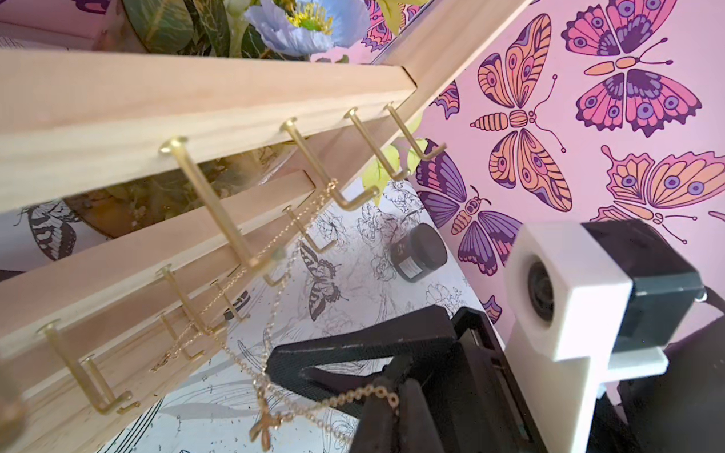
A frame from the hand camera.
Input: Can the camera see the top crossbar right now?
Output: yes
Input: Camera-to-point (679, 226) range? Round it.
Output: 57 cm
Input: Point (291, 127) — depth? Round it.
Output: 12 cm
